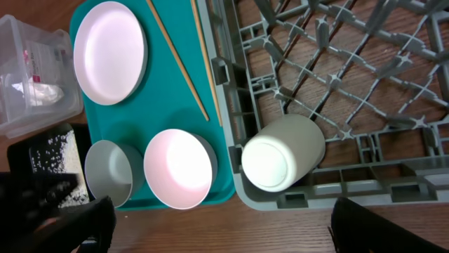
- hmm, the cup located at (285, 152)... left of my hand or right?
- right
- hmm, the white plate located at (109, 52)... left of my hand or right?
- left
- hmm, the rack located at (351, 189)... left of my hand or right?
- right
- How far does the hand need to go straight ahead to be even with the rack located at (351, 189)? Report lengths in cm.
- 10.0 centimeters
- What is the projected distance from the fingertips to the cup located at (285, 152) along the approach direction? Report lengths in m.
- 0.102 meters
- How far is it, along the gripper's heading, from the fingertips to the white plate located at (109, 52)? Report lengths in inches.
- 14.9 inches
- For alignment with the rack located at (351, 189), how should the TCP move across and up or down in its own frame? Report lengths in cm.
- 12.2 centimeters to the right, 7.4 centimeters down
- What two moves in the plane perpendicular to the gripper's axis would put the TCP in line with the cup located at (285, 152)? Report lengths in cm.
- 5.5 centimeters to the right, 3.4 centimeters down
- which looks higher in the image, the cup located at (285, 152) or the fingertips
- the cup located at (285, 152)
